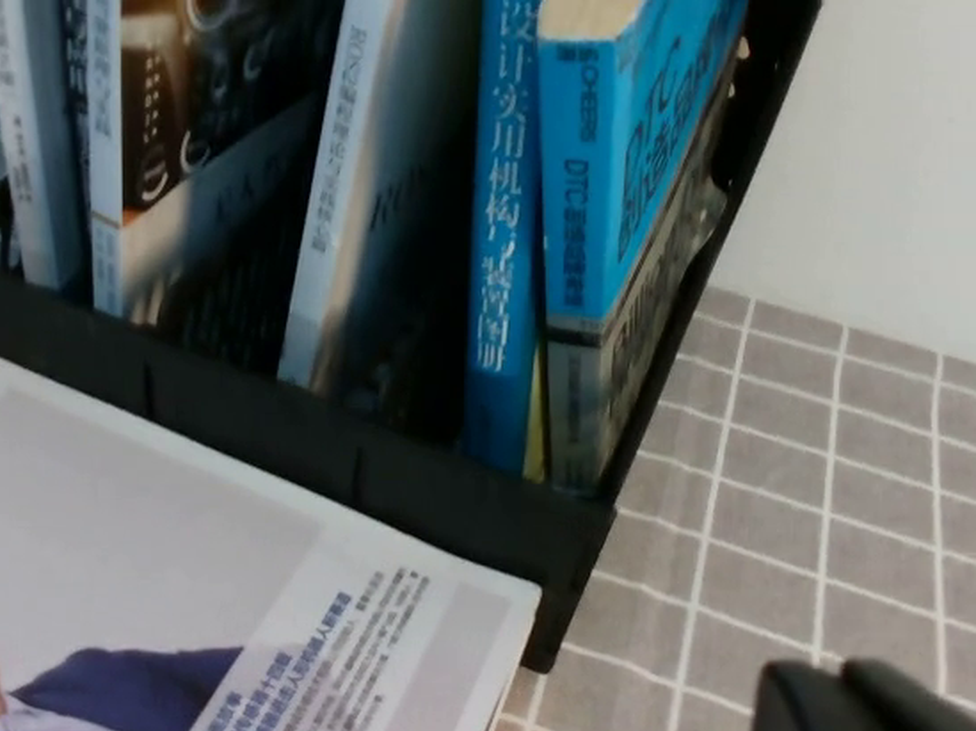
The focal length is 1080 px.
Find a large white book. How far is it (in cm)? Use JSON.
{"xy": [45, 244], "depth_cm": 40.4}
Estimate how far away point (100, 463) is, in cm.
38.2
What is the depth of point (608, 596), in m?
0.44
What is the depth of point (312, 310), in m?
0.39
